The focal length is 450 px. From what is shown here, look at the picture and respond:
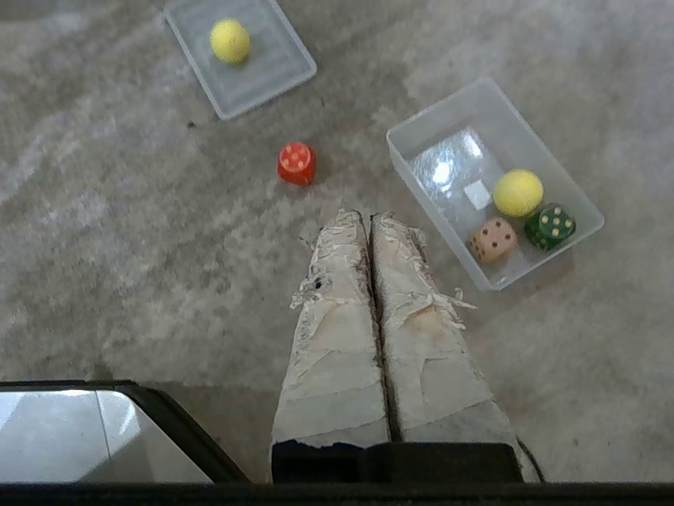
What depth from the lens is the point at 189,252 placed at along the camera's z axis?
69.4 cm

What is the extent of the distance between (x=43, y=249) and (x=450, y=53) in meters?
0.738

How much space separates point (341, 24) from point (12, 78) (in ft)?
1.978

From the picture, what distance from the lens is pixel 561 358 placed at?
624 mm

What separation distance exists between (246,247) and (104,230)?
0.235 m

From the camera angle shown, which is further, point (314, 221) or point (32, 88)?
point (32, 88)

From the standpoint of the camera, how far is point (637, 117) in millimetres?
710

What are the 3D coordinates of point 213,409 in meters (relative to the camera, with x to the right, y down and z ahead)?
(-0.175, 0.221, 0.633)

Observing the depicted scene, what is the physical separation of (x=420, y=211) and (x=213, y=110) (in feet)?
1.255

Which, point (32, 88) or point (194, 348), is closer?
point (194, 348)

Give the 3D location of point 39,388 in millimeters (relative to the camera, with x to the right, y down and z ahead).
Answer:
(-273, 124, 406)

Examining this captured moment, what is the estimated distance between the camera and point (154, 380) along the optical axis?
648mm

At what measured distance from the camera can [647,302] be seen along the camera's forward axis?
0.636 metres

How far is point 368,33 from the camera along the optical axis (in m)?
0.777

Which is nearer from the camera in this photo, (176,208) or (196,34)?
(176,208)

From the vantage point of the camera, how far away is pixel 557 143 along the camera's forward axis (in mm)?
705

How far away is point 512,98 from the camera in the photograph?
0.729 m

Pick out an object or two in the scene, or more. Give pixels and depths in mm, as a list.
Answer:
- red die (297,163): 666 mm
